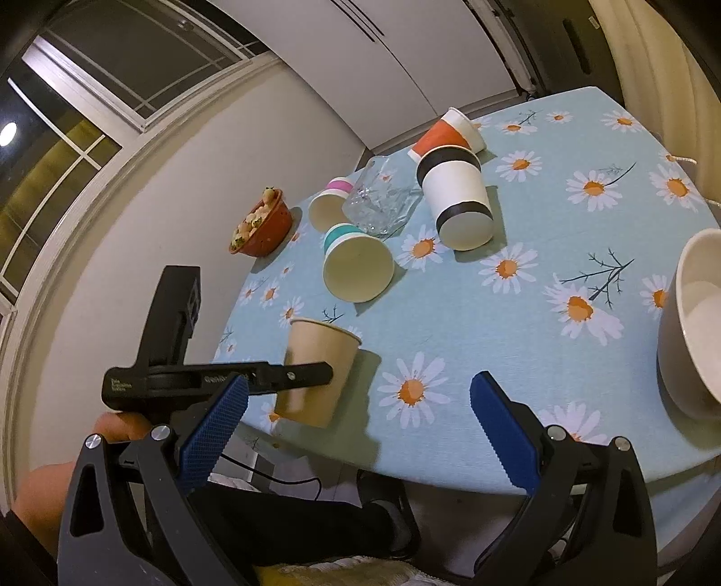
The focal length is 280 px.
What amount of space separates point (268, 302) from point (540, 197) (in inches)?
17.42

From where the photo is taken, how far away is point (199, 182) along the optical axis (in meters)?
0.796

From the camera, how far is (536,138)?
0.842ft

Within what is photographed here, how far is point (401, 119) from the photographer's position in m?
1.367

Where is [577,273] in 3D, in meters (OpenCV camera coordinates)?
(0.173, -0.020, 0.166)

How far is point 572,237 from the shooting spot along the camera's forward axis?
0.181m

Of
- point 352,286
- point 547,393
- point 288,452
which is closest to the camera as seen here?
point 547,393

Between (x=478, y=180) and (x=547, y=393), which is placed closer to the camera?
(x=547, y=393)

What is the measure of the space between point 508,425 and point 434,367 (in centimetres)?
14.3

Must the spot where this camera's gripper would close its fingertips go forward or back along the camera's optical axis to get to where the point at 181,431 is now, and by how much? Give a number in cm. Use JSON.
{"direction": "back", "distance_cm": 6.3}

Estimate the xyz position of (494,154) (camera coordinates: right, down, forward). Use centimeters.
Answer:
(18.0, -19.0, 29.5)

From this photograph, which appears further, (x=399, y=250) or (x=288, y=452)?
(x=288, y=452)

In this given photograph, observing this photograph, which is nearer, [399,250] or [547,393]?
[547,393]

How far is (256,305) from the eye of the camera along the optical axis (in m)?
0.508

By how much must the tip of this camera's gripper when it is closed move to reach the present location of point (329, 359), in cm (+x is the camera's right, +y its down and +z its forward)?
(-2.4, 1.3, 9.7)

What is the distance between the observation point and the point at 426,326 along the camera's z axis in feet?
0.797

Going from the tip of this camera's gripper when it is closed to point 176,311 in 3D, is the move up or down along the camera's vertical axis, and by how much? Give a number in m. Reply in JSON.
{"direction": "up", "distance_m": 0.028}

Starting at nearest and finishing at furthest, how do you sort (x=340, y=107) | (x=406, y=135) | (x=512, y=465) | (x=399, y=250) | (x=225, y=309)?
(x=512, y=465) → (x=399, y=250) → (x=225, y=309) → (x=340, y=107) → (x=406, y=135)

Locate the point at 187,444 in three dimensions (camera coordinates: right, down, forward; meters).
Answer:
(-0.050, 0.042, 0.062)

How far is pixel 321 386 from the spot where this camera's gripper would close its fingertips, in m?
0.101

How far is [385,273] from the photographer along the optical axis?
294 millimetres

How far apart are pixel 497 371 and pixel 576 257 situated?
0.382 ft

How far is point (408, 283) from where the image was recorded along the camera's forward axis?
0.936 ft

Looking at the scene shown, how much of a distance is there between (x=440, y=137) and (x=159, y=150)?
3.012 ft

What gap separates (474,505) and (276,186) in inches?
49.75

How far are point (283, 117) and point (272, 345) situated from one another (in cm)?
124.7

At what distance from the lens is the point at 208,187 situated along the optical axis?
0.822 m
